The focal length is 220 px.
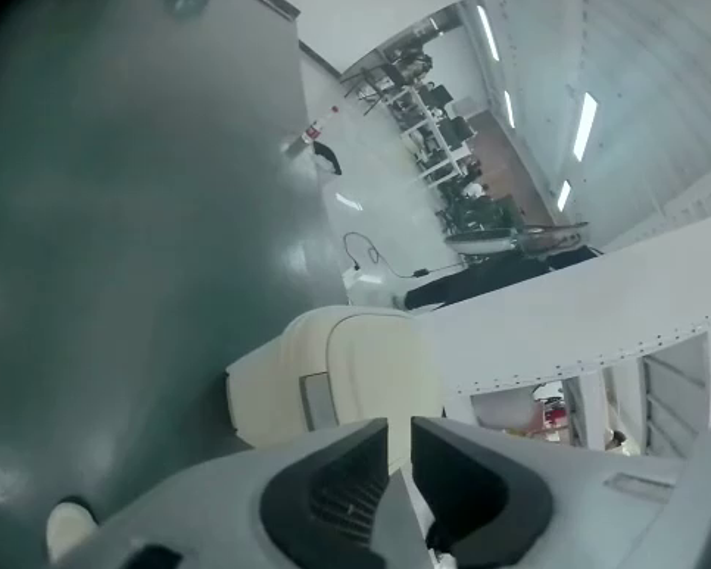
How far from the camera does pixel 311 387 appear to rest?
19.2cm

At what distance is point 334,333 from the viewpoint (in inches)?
9.20

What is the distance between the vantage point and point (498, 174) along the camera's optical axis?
4.609m

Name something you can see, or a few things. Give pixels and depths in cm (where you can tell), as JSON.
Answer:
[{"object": "grey floor", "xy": [108, 234]}, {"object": "small grey panel", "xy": [317, 400], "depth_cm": 18.9}, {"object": "long white riveted beam", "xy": [610, 325]}, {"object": "thin cable", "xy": [356, 266]}]

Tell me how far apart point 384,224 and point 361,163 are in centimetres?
83.6

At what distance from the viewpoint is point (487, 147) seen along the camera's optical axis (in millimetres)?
4802

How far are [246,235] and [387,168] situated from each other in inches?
120.02

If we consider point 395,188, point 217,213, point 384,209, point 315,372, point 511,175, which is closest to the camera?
point 315,372

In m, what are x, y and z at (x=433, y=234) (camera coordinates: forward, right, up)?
(3.555, 1.276, 0.860)

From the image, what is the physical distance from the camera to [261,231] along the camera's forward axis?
2.280ft

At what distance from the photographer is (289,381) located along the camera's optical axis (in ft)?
0.669

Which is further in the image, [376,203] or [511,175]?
[511,175]

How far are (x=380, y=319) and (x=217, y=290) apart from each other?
0.448 meters

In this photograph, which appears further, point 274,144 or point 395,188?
point 395,188

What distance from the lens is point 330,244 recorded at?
0.924m

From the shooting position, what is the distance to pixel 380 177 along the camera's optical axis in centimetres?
284.6

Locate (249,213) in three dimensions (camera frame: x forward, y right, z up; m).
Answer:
(0.682, -0.334, 0.225)

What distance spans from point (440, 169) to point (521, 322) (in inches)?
182.29
